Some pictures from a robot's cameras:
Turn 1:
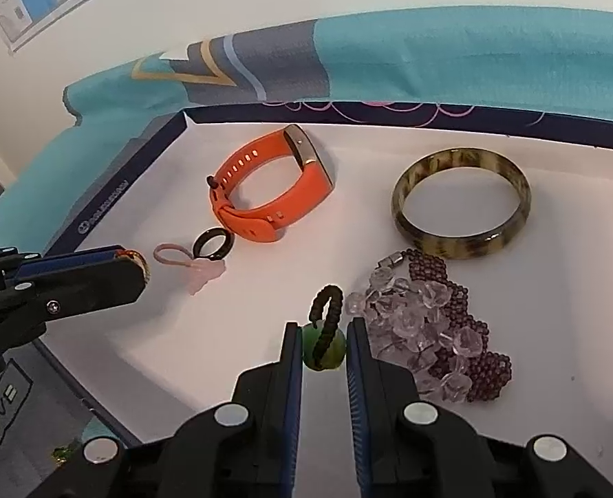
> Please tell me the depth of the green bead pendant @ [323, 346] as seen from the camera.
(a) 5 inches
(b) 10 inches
(a) 5 inches
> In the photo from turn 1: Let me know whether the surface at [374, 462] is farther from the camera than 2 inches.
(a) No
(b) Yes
(b) Yes
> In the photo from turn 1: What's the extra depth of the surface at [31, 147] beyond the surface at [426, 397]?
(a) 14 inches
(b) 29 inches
(b) 29 inches
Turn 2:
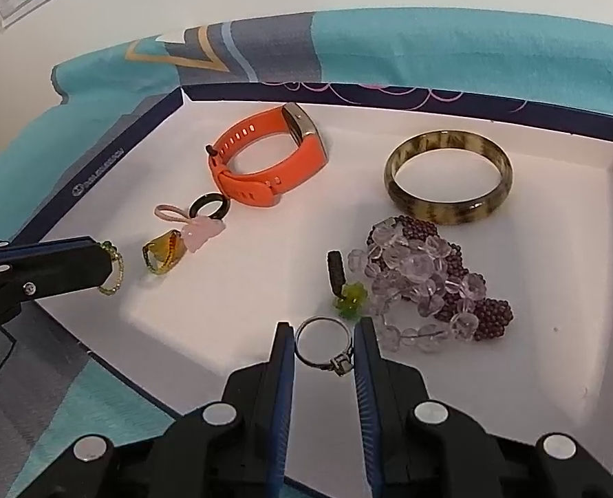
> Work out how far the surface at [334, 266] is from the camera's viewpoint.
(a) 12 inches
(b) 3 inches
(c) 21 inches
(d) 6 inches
(d) 6 inches
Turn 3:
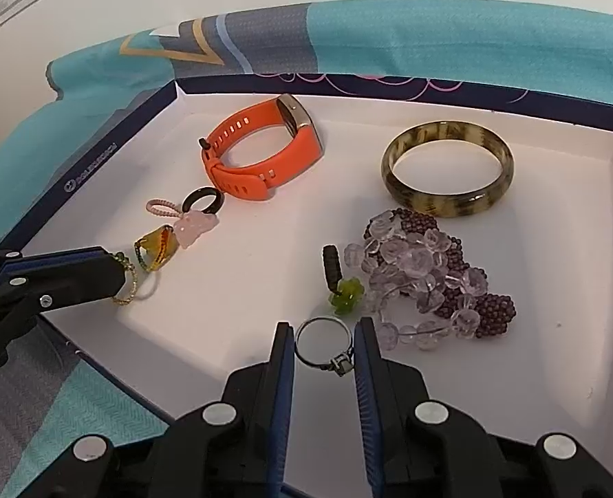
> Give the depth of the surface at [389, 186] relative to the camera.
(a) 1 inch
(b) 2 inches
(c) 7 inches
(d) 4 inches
(c) 7 inches
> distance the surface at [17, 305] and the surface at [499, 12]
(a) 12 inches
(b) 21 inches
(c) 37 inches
(a) 12 inches
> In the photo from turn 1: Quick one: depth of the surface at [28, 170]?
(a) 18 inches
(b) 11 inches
(a) 18 inches
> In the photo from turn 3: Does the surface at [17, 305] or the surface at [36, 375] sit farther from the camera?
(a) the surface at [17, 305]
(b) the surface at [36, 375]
(b) the surface at [36, 375]
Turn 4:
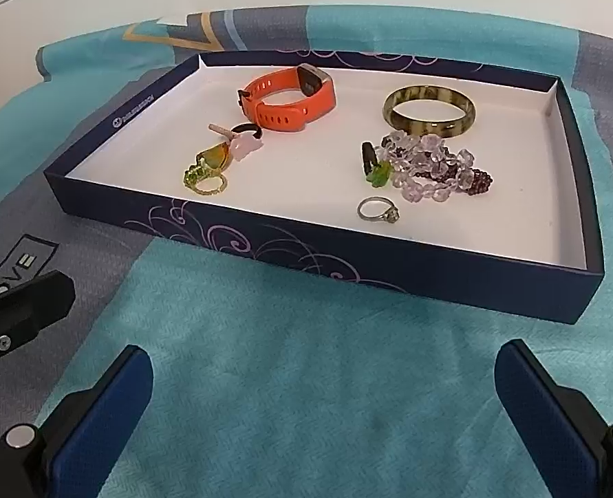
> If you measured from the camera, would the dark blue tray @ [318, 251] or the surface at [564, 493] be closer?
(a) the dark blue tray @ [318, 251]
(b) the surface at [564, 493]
(b) the surface at [564, 493]
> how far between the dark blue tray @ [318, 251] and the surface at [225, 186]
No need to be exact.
4 inches.
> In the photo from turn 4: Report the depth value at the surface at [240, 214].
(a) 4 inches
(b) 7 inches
(b) 7 inches
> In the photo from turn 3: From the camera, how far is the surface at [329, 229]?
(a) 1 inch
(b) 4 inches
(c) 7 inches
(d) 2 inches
(c) 7 inches
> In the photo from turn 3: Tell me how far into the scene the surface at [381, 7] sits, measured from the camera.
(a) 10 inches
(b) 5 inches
(a) 10 inches
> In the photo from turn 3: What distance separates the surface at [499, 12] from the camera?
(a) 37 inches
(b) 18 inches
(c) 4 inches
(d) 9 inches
(d) 9 inches
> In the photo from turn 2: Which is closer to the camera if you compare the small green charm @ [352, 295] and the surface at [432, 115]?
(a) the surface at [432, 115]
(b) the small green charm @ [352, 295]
(b) the small green charm @ [352, 295]
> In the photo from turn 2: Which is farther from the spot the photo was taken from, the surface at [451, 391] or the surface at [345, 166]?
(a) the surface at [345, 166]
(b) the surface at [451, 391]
(a) the surface at [345, 166]
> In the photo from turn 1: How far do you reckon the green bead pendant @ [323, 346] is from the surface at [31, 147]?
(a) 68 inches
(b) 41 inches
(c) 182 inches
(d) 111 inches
(b) 41 inches
